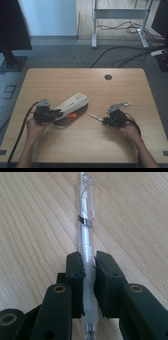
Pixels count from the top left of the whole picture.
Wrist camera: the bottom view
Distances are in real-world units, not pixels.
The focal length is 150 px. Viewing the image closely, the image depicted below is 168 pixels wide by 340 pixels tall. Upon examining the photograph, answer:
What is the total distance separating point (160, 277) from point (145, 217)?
0.05 m

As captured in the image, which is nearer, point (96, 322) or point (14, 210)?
point (96, 322)

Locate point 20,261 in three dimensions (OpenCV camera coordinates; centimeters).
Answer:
(-5.0, 0.5, 11.7)

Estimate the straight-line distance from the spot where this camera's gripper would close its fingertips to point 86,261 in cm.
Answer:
1.9

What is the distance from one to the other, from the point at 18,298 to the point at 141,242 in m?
0.10

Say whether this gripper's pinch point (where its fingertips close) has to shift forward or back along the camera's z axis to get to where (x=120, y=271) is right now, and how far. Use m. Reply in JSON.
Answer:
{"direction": "back", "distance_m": 0.036}

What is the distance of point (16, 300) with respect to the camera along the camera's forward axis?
0.11 m

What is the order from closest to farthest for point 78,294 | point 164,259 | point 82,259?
point 78,294
point 82,259
point 164,259

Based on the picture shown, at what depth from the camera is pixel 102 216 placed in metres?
0.13

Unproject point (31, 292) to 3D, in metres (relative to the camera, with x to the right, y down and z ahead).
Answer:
(-0.038, 0.027, 0.108)

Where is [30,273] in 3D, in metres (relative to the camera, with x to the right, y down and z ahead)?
(-0.041, 0.013, 0.114)

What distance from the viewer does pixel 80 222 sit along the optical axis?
123 millimetres

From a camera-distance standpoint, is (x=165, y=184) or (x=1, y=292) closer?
(x=1, y=292)

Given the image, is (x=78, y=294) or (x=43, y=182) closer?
(x=78, y=294)

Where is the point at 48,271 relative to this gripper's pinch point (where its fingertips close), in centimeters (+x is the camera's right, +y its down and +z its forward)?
(-2.9, 0.6, 0.2)

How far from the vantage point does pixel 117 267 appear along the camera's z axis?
0.08 meters

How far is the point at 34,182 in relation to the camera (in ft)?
0.49

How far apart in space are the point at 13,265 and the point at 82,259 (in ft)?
0.19

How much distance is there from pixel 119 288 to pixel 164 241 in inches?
2.96

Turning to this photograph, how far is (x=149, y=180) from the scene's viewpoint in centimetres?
14.9

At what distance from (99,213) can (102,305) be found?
85 mm

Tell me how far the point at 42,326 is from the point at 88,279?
0.04 meters

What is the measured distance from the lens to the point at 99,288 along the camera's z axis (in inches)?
3.17

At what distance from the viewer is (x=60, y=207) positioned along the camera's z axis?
13.7 centimetres

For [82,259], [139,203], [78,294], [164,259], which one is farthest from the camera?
[139,203]

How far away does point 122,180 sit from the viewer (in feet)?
0.49

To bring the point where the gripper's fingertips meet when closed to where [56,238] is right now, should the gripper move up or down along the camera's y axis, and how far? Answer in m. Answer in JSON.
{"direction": "up", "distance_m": 0.021}
